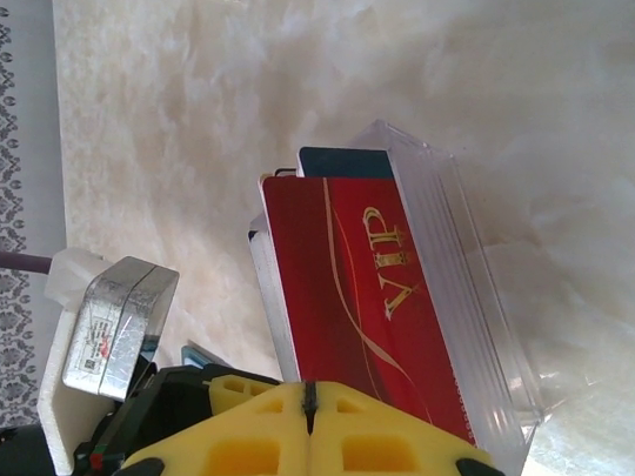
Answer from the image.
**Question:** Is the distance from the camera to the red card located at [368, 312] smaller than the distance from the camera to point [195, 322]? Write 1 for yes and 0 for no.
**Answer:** 1

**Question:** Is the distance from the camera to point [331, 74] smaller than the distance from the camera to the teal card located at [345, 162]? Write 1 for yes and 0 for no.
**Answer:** 0

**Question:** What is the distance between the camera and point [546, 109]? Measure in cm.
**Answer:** Estimated at 15.0 cm.

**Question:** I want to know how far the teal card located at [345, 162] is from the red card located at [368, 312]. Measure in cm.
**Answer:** Roughly 4.4 cm.

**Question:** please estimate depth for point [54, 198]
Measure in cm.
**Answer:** About 70.7 cm from the camera.

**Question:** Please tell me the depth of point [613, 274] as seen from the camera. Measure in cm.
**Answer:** The depth is 14.1 cm.

